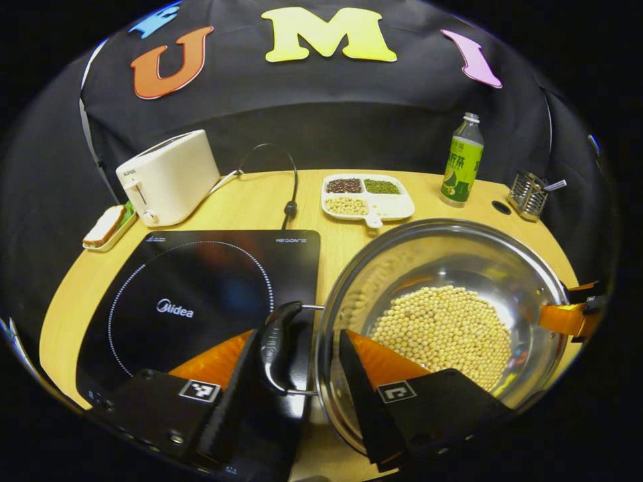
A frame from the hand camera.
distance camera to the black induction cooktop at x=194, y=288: 18.0 centimetres
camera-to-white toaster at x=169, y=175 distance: 28.1 centimetres
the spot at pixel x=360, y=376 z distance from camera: 8.2 centimetres
